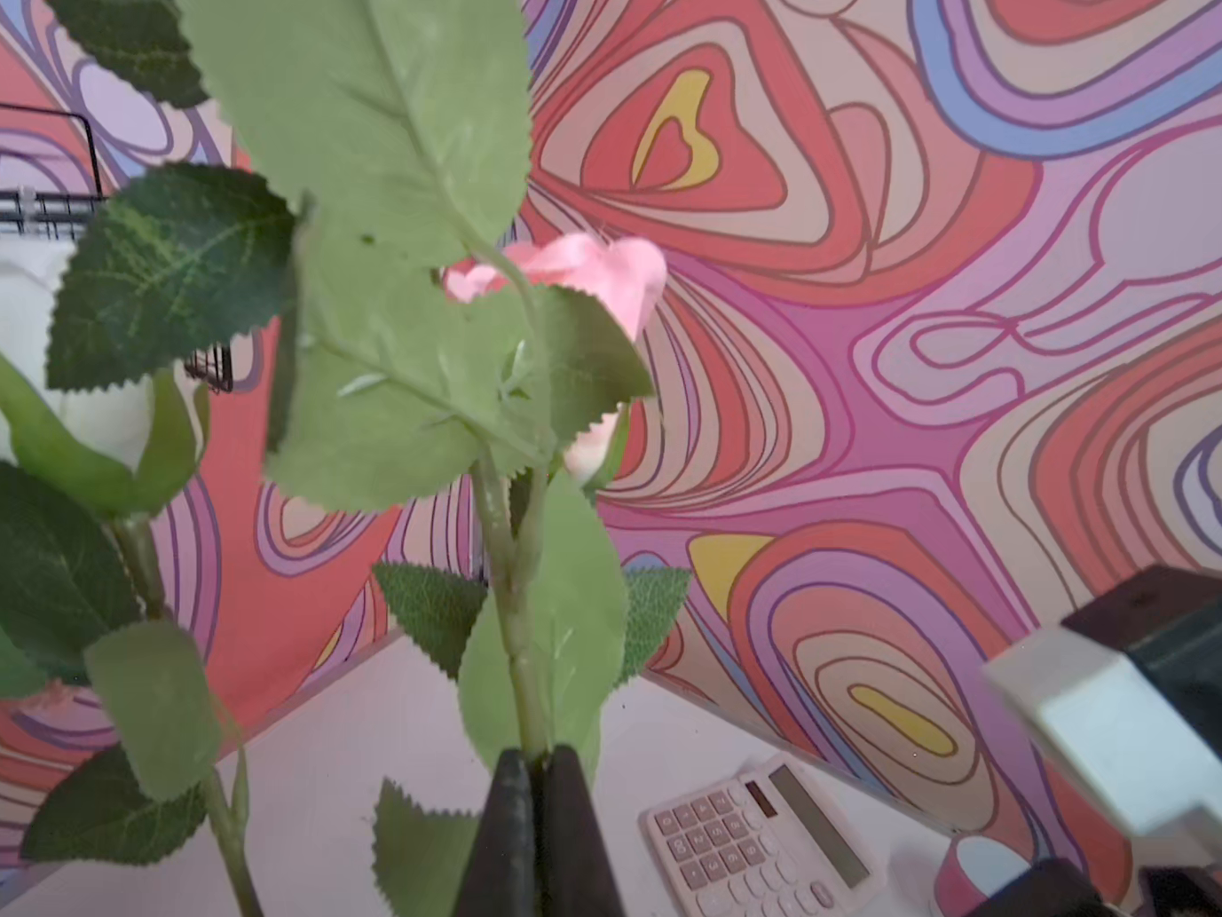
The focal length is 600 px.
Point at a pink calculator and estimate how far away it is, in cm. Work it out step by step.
Pixel: (772, 872)
Edge pixels: (677, 901), (843, 816)
Size in the image = sqrt((843 - 677)^2 + (901 - 816)^2) = 186 px
Real size ≈ 14.9 cm
Depth = focal length * real size / size in the image = 600 * 14.9 / 186 = 48.1 cm
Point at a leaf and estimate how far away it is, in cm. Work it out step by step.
Pixel: (98, 820)
Edge pixels: (51, 792), (168, 854)
Size in the image = sqrt((168 - 51)^2 + (854 - 792)^2) = 132 px
Real size ≈ 2.8 cm
Depth = focal length * real size / size in the image = 600 * 2.8 / 132 = 12.7 cm
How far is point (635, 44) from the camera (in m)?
0.57
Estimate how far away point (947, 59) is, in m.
0.43
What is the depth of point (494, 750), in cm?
13.0
